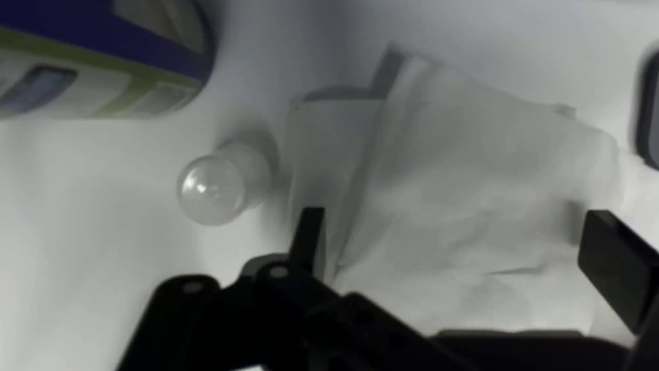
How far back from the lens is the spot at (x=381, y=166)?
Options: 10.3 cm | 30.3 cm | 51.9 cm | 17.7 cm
17.7 cm
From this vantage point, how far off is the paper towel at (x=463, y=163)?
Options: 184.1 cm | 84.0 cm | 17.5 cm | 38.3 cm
17.5 cm
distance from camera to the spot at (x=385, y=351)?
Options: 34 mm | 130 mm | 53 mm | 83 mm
83 mm
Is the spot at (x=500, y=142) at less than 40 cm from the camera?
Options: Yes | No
Yes
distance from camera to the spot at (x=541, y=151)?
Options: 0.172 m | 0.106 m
0.172 m
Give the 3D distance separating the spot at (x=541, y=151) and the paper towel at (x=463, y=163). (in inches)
1.1 in
